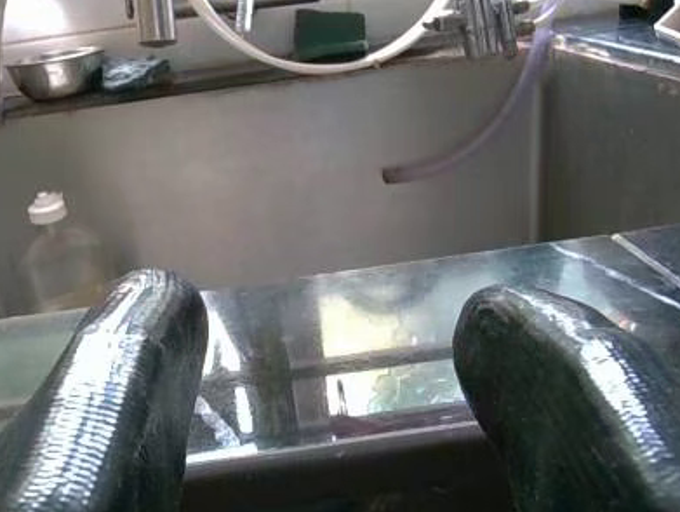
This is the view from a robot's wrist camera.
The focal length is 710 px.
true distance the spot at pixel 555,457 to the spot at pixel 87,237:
53.1 cm.
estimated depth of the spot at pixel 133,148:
58.1 cm.
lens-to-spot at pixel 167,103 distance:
57.0 cm.
